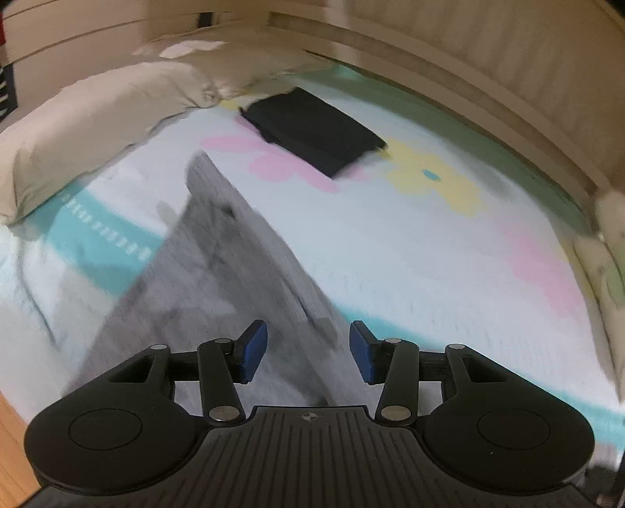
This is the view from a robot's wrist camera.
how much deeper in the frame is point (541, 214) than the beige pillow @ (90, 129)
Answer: 17.2 inches.
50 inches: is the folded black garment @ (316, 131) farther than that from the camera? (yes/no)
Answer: No.
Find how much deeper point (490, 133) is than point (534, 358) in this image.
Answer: 25.5 inches.
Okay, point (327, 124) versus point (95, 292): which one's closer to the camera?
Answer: Point (95, 292).
